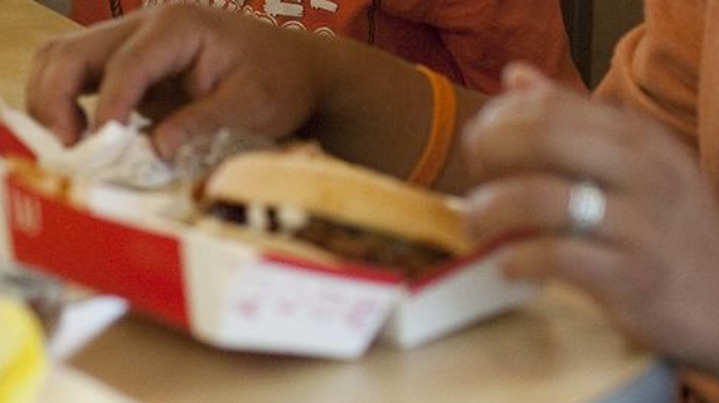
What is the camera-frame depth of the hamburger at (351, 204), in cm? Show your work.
Edge pixels: (212, 168), (472, 247)
True span across the view ≈ 10.1 cm
Apparent span = √((472 − 212)² + (247 − 168)²) = 272 px
Focal length ≈ 3040 px
Distance from the camera = focal length × true span / apparent span = 3040 × 10.1 / 272 = 112.9 cm
